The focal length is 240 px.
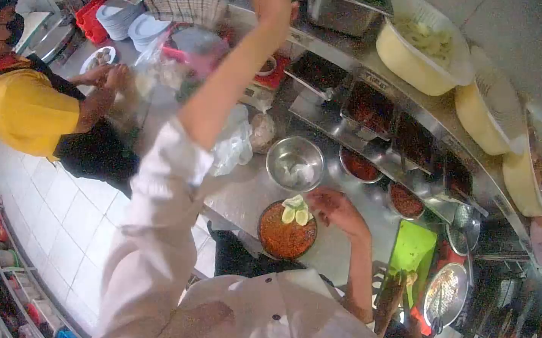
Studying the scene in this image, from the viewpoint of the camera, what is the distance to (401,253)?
0.70 meters

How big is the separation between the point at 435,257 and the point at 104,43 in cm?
183.9

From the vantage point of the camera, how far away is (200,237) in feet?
4.93

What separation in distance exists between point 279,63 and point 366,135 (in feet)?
1.31

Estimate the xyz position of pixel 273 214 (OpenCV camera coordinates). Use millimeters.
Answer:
(7, 136, 695)

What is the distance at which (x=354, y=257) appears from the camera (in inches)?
16.60

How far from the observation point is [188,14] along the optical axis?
444 mm

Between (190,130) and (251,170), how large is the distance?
0.49 m

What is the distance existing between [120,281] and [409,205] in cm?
81.1

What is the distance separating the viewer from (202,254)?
144.5 cm

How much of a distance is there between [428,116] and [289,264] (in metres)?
0.56

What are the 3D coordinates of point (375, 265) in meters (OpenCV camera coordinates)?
(0.371, 0.327, 0.709)

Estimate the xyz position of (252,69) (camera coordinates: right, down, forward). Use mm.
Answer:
(-25, -139, 306)

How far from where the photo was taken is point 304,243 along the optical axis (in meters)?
0.68

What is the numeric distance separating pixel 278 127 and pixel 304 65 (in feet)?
0.72

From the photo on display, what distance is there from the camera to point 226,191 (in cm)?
74.0

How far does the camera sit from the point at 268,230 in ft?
2.24

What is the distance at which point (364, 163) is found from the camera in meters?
0.72
